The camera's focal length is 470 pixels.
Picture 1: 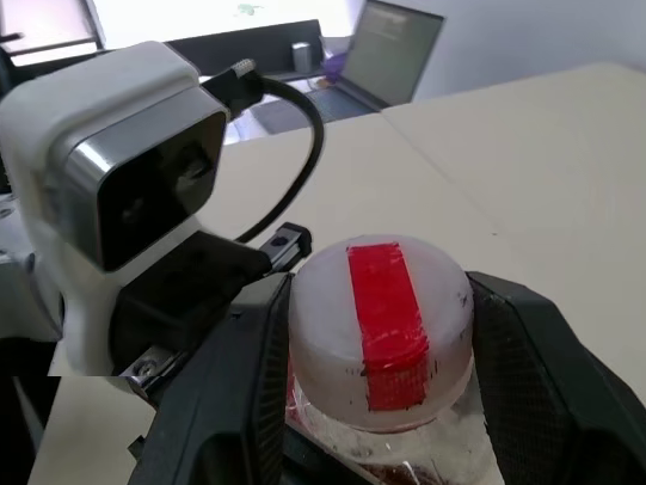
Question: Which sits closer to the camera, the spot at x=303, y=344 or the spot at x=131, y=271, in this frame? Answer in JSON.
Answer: {"estimate": "spot at x=303, y=344"}

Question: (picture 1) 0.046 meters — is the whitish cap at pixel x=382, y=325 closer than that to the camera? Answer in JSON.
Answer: {"estimate": false}

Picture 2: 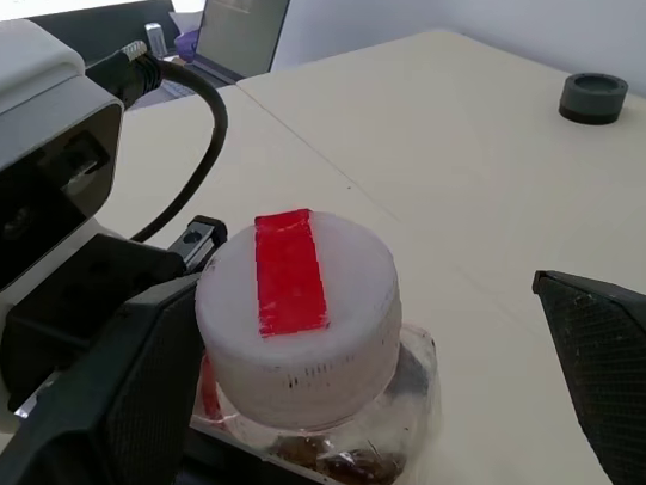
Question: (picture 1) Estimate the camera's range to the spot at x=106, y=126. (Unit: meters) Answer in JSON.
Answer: {"estimate_m": 0.101}

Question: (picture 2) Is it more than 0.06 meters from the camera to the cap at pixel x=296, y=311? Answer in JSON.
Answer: {"estimate": true}

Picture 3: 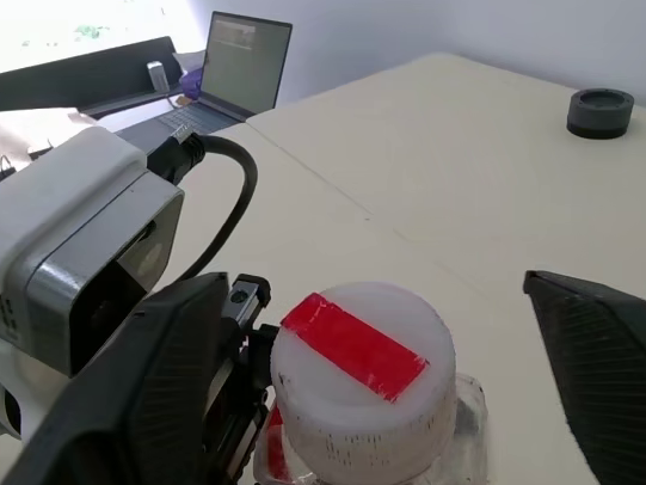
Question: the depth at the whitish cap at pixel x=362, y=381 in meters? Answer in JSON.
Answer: {"estimate_m": 0.096}

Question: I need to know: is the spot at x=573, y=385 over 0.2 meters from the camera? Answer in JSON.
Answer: {"estimate": false}

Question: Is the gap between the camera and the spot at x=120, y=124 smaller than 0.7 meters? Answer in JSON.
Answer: {"estimate": false}

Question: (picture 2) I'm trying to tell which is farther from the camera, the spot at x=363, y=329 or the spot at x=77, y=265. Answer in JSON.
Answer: {"estimate": "spot at x=77, y=265"}

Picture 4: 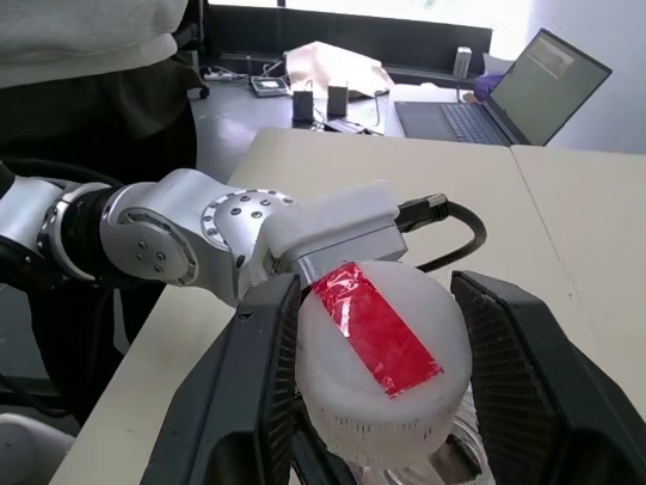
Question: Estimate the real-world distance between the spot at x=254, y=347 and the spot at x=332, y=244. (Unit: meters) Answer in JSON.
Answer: {"estimate_m": 0.083}

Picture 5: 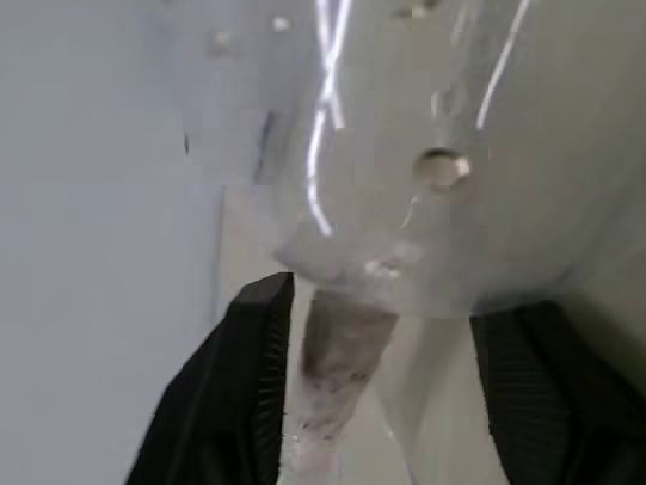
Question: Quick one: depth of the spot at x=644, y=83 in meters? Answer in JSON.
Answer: {"estimate_m": 0.093}

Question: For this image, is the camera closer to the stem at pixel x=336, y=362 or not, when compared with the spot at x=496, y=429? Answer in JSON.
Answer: {"estimate": false}

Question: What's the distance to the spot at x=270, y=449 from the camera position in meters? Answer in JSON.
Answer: {"estimate_m": 0.071}

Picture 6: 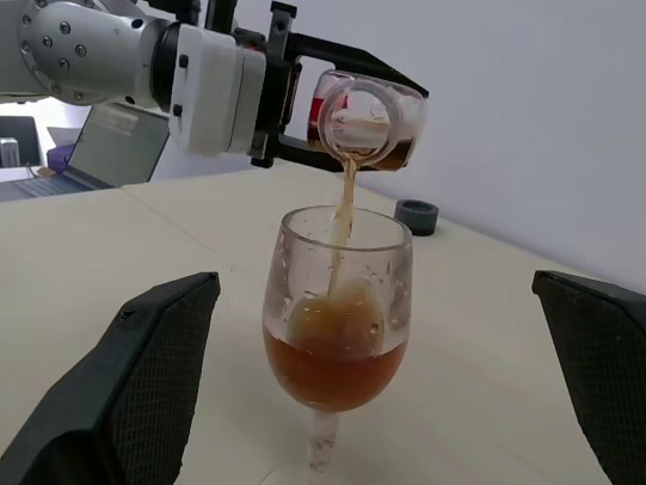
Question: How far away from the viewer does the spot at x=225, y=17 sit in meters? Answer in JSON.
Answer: {"estimate_m": 0.201}

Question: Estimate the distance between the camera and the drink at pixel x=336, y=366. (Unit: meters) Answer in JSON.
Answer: {"estimate_m": 0.199}

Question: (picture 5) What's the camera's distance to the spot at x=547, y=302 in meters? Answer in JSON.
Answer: {"estimate_m": 0.080}

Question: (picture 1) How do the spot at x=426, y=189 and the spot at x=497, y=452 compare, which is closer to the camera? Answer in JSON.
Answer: {"estimate": "spot at x=497, y=452"}

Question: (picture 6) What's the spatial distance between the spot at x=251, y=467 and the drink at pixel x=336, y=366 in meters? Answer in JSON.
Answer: {"estimate_m": 0.131}

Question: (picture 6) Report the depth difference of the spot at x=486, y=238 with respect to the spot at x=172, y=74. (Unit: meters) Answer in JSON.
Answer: {"estimate_m": 0.483}

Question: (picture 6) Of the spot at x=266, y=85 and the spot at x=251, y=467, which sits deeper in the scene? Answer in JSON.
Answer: {"estimate": "spot at x=251, y=467"}

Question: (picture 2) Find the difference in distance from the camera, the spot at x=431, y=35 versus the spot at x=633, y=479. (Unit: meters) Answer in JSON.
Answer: {"estimate_m": 0.706}

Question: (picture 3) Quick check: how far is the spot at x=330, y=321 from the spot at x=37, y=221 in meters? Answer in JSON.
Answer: {"estimate_m": 0.066}

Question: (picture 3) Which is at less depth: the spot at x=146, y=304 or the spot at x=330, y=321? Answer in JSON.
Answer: {"estimate": "spot at x=146, y=304"}

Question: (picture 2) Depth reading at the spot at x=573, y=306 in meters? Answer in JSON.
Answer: {"estimate_m": 0.085}

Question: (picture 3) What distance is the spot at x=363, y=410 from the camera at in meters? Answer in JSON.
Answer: {"estimate_m": 0.092}

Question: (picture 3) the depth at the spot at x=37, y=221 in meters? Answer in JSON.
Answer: {"estimate_m": 0.098}

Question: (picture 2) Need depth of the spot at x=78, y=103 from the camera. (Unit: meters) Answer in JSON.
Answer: {"estimate_m": 0.102}

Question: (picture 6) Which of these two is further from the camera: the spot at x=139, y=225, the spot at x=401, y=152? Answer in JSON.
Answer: {"estimate": "spot at x=139, y=225"}

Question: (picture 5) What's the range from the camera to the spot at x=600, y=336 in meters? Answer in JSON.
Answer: {"estimate_m": 0.073}

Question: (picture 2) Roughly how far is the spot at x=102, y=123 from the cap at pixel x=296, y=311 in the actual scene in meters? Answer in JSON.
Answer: {"estimate_m": 0.067}

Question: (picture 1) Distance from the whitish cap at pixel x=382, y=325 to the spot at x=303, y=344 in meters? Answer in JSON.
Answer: {"estimate_m": 0.015}

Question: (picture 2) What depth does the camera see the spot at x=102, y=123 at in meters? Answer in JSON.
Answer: {"estimate_m": 0.109}

